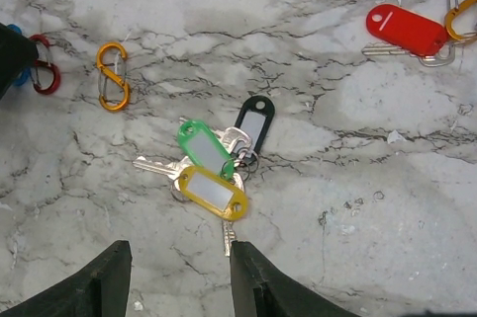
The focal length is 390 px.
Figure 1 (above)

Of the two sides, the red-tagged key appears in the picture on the right.
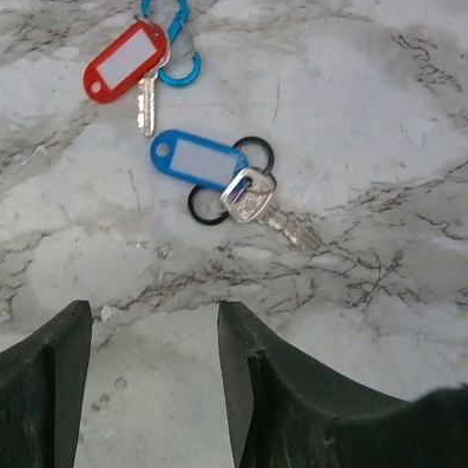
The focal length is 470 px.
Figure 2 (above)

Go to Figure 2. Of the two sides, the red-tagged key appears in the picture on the left.
